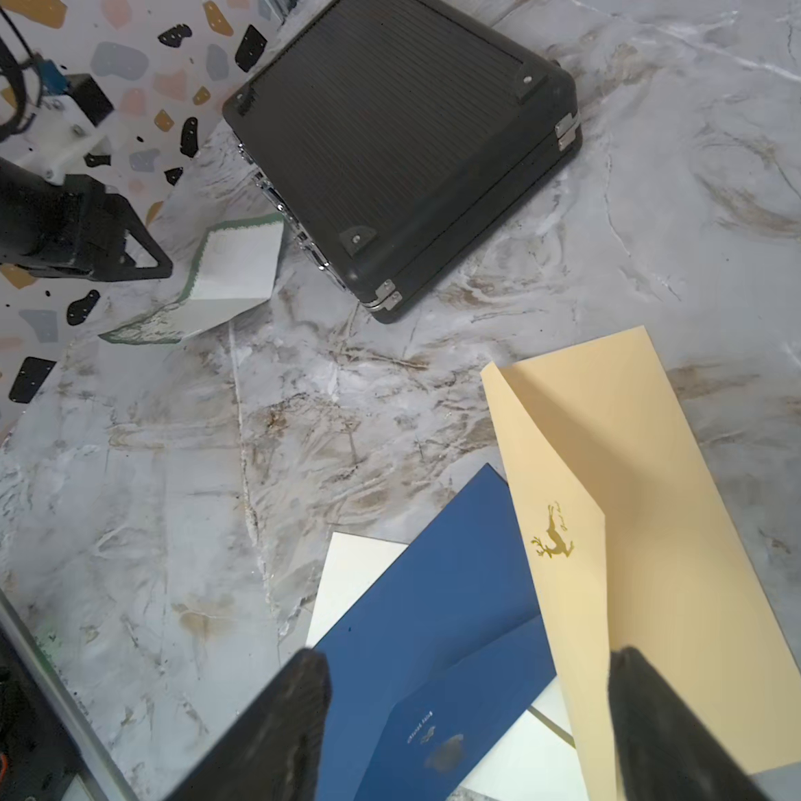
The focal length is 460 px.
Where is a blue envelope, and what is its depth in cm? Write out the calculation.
Position in the image: (433, 590)
Opposite edges: (355, 602), (503, 737)
Apparent size = √((503 - 355)² + (737 - 602)²) = 200 px
True size ≈ 11.4 cm
Distance from the camera = focal length × true size / apparent size = 460 × 11.4 / 200 = 26.2 cm
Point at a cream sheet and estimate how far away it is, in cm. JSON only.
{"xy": [352, 577], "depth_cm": 30.8}
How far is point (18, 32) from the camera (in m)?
0.461
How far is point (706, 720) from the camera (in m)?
0.222
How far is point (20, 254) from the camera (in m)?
0.330
